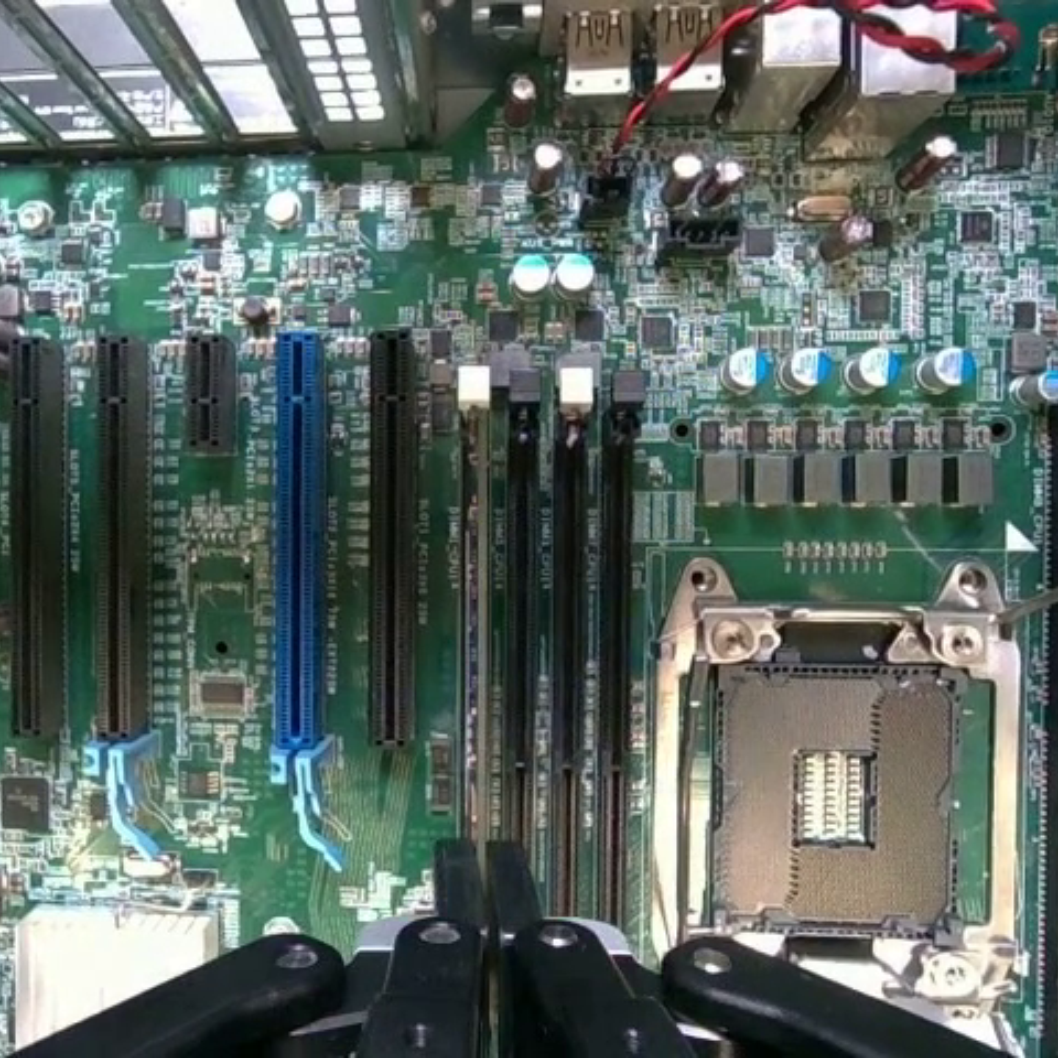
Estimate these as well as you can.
Query: If you measured straight from the ram seen at (x=472, y=640) to the green motherboard seen at (x=236, y=596) with a ruler, what would you get? A rough figure will do.
Result: Around 5 centimetres
Query: For a two-finger grasp, how wide is the empty CPU socket seen at (x=834, y=783)? A rough figure will do.
Result: Around 5 centimetres
